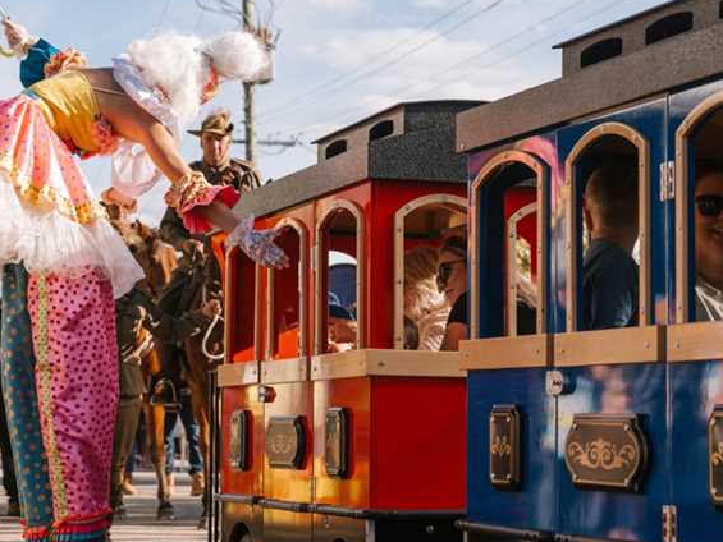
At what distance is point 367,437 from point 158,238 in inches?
369

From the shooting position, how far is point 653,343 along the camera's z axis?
5280mm

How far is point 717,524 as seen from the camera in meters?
4.92

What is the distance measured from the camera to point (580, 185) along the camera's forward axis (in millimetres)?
5935

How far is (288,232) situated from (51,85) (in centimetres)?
186

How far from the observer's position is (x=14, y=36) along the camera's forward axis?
291 inches

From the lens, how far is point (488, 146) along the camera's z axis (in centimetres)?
654

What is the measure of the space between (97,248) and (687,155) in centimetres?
248

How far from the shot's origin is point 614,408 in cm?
549

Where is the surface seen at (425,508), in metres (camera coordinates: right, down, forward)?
(0.25, 0.92, 7.11)

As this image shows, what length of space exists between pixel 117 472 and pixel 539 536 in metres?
8.11

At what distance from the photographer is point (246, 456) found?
8634 millimetres

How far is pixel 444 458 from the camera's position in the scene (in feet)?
23.5

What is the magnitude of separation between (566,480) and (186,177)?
2.03 meters

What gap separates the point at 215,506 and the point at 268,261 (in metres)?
3.72

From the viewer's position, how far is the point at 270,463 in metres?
8.25

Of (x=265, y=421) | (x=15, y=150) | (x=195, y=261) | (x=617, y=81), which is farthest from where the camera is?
(x=195, y=261)

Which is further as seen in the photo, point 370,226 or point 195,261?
point 195,261

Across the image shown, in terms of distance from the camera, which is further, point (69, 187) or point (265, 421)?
point (265, 421)

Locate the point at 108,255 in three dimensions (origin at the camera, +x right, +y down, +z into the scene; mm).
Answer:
(-948, -60, 6840)

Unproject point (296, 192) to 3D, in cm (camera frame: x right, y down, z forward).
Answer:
(-29, -35, 826)

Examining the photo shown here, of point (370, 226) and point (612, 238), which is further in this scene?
point (370, 226)

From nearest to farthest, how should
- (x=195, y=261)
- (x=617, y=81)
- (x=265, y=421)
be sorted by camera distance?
(x=617, y=81), (x=265, y=421), (x=195, y=261)
